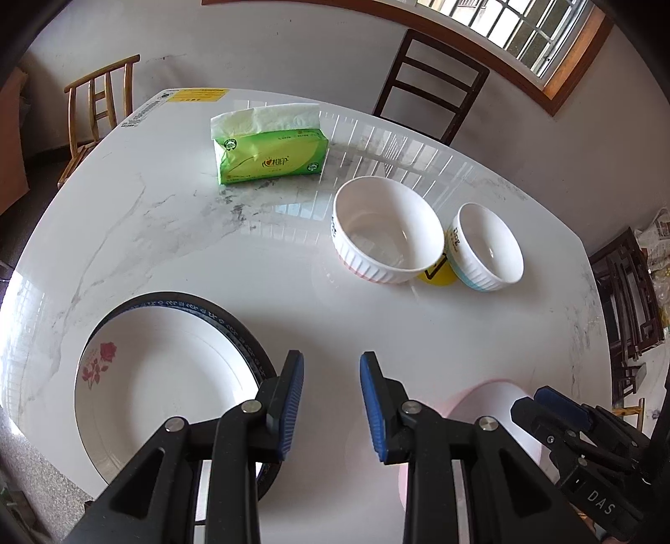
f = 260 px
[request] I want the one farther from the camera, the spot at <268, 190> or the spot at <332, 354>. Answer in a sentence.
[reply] The spot at <268, 190> is more distant.
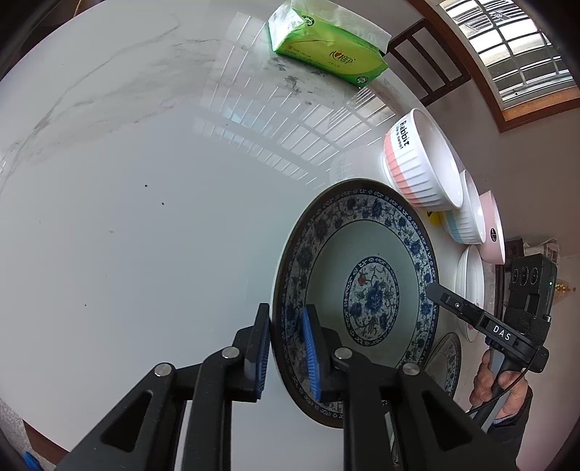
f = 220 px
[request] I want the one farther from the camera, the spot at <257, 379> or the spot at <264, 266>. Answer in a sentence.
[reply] The spot at <264, 266> is more distant.
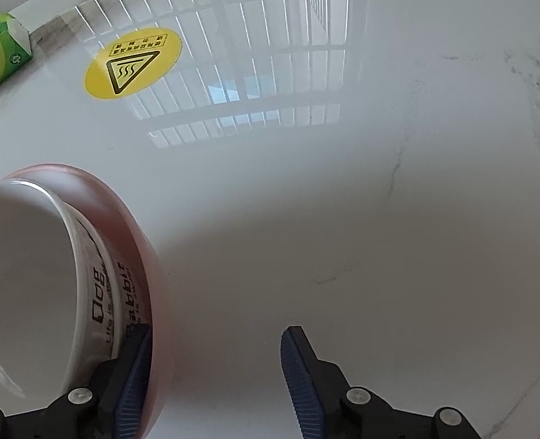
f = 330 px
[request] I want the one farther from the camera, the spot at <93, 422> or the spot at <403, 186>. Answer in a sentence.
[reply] The spot at <403, 186> is more distant.
